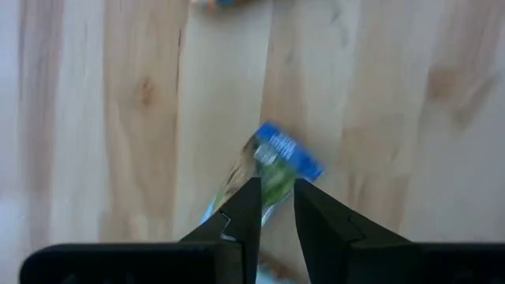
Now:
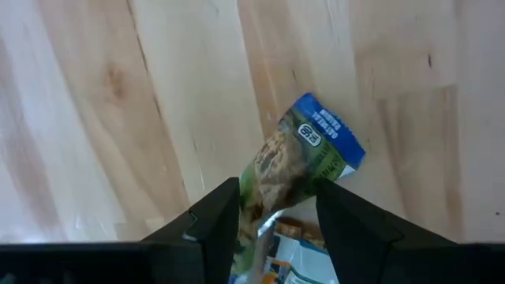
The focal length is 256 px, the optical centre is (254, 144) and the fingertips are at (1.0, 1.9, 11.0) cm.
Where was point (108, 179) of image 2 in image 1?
[109, 170]
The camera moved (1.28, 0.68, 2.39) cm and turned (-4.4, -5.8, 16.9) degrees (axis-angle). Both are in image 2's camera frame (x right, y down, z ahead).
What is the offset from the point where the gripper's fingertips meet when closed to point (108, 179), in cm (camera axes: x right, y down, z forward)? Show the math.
Same point in image 1: (109, 170)
Lens distortion: small
With the camera's turn undone = (109, 170) rotated by (4.4, 5.8, -16.9) degrees = (152, 185)
Parallax in x = 152 - 108 = 44 px
Pixels from centre = 152 - 254 = -102 px
Depth = (focal length * move right - pixels from centre * move ahead) / parallax = (256 * 1.28 - (-102) * 2.39) / 44 = (327.68 - (-243.78)) / 44 = 571.46 / 44 = 13.0 cm
Right of the camera = (x - centre x) * depth / focal length = (108 - 254) * 13.0 / 256 = -7.4 cm
Down from the camera = (y - centre y) * depth / focal length = (179 - 144) * 13.0 / 256 = 1.8 cm
From the fingertips = (right, down, depth) - fingertips = (-7.4, 1.8, 13.0) - (1.0, 1.9, 11.0) = (-8.4, -0.1, 2.0) cm
If I closed now, would that point be between the fingertips? no
